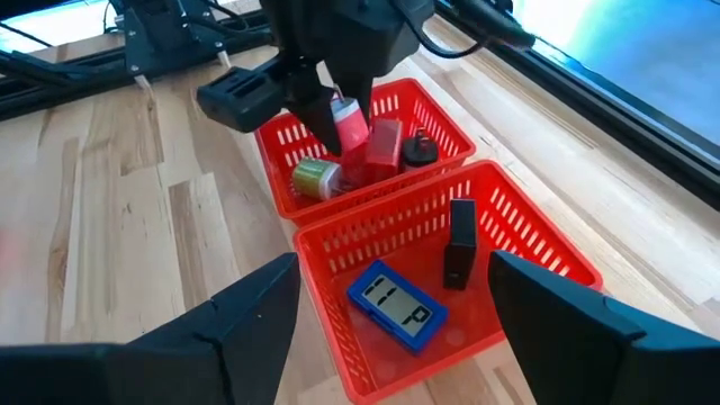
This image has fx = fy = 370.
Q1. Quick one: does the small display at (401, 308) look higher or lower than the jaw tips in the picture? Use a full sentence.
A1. The small display at (401, 308) is lower in the picture.

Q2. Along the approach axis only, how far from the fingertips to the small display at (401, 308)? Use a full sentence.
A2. In the pointing direction, the distance still to close between the jaws and the small display at (401, 308) is 0.107 metres.

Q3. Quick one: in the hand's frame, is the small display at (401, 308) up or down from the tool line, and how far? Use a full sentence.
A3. For the arm to point straight at the small display at (401, 308), its up/down shift in the end effector's frame is 0.097 metres down.

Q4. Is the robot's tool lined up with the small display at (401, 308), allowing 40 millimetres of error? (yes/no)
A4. No.

